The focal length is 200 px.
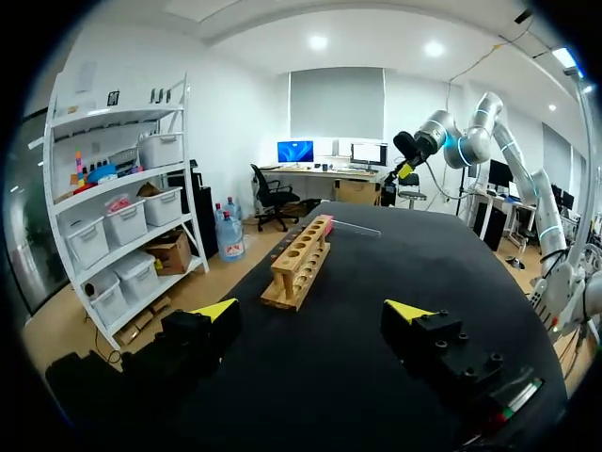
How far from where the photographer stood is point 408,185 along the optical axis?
90.25 inches

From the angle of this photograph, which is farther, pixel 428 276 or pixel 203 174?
pixel 203 174

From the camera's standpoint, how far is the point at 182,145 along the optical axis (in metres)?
1.185

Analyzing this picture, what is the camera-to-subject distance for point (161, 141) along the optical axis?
0.966 m

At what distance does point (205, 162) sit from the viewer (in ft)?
6.569

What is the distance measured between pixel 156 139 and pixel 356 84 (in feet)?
8.360

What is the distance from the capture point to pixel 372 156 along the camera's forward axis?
2.530m

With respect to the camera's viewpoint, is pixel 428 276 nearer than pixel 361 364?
No

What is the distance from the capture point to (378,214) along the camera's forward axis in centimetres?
80.1

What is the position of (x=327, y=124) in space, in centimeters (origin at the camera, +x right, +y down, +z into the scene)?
(25.7, -154.4, 261.3)

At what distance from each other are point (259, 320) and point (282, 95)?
3352mm

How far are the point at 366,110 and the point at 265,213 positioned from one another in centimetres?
216.5

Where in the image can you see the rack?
(301,265)

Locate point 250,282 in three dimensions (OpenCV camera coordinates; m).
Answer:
(-0.120, 0.106, 0.376)

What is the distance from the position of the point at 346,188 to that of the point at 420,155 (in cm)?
158.3

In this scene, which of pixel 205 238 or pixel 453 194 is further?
pixel 453 194

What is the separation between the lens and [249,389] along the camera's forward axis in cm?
17.1

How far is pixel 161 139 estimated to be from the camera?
3.153 ft
